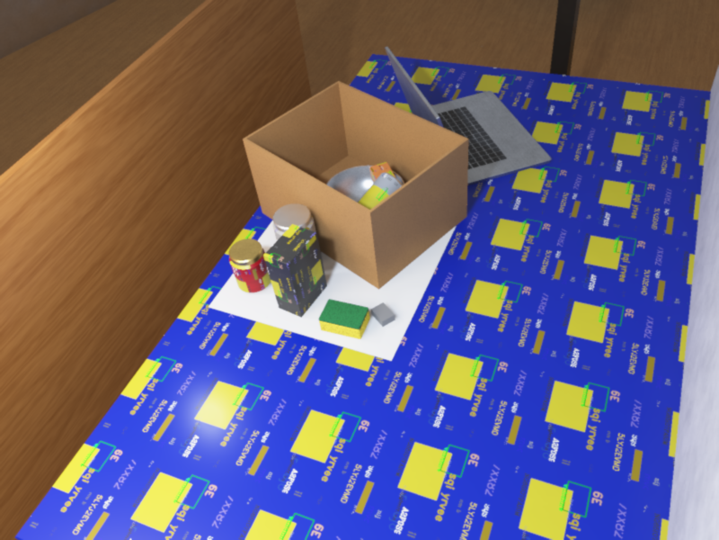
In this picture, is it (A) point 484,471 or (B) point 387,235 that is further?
(B) point 387,235

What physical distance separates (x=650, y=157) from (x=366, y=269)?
792 mm

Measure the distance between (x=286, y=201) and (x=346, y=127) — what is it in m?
0.31

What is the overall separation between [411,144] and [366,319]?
45.3cm

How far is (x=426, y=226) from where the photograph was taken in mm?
1453

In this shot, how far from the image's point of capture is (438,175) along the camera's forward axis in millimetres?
1391

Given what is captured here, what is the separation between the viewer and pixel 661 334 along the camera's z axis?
128.3 centimetres

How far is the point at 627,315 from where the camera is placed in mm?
1322

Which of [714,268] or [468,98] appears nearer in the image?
[714,268]

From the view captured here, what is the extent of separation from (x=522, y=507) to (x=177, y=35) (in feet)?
4.32

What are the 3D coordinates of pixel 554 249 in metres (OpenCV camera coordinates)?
(0.430, -0.045, 1.466)

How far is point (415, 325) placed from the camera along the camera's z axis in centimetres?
135.7

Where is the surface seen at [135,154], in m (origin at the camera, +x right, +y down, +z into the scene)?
(-0.534, -0.275, 1.585)

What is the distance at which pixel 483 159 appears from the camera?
1.69m

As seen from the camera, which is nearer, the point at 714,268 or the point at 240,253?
the point at 714,268

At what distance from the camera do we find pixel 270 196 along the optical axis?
1559mm

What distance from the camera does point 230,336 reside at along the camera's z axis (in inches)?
54.57

